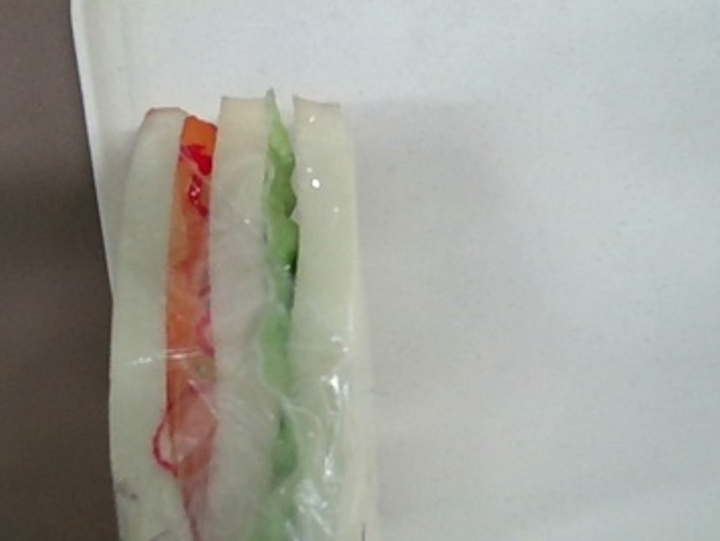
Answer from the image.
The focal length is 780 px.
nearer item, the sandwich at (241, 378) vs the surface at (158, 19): the sandwich at (241, 378)
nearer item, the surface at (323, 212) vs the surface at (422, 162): the surface at (323, 212)
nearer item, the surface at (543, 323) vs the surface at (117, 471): the surface at (117, 471)
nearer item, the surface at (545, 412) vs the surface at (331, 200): the surface at (331, 200)
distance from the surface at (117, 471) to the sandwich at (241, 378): 1.1 in
